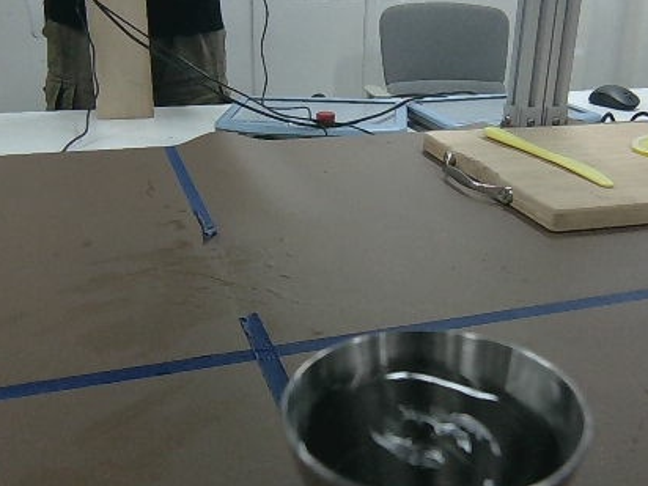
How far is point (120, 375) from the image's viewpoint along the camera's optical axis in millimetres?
339

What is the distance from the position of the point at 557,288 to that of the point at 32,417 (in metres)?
0.29

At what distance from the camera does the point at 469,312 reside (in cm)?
39.9

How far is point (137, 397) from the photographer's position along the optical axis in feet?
1.05

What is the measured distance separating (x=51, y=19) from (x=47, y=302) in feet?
4.45

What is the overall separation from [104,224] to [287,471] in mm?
293

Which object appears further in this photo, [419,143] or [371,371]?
[419,143]

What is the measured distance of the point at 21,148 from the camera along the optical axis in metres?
1.08

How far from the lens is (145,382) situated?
1.089 feet

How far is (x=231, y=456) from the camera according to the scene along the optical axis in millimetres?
284

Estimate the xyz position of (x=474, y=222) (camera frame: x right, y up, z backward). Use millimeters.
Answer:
(110, 15, -529)

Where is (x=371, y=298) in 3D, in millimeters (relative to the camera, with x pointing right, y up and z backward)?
(27, -31, -413)

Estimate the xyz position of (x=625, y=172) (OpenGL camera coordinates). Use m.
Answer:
(0.249, 0.059, -0.594)

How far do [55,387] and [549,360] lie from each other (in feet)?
0.75

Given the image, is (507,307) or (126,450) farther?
(507,307)

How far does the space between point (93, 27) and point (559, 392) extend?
1.18m

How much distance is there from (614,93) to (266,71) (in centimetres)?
145.9

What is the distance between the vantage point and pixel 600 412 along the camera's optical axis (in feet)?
1.02

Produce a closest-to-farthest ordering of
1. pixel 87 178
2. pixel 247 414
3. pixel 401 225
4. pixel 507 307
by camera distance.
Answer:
pixel 247 414 < pixel 507 307 < pixel 401 225 < pixel 87 178

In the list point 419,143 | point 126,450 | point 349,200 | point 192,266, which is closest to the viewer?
point 126,450

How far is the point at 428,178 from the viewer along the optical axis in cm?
63.2

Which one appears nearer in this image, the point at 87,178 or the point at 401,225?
the point at 401,225

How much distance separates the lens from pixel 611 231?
20.29 inches
